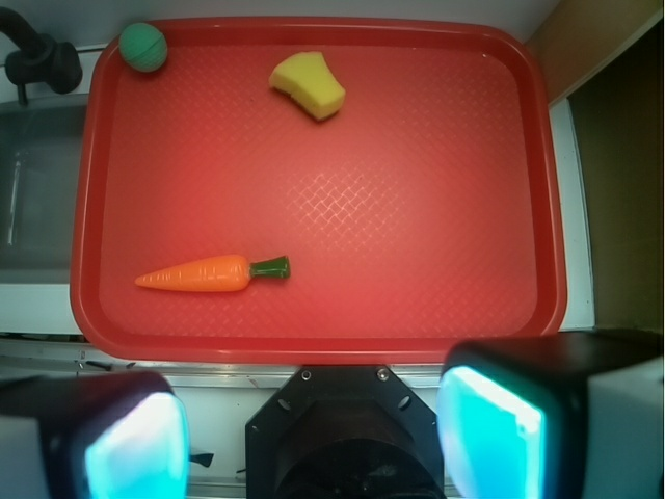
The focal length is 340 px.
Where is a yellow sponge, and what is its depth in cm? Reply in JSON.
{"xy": [308, 85], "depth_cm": 27.2}
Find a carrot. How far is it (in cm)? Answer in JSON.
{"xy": [198, 274], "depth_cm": 25.8}
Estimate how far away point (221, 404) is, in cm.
27.7
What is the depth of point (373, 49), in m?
0.296
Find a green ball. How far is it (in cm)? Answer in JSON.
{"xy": [143, 48], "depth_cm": 27.2}
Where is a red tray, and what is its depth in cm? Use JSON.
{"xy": [417, 208], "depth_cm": 28.5}
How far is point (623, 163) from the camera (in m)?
0.247
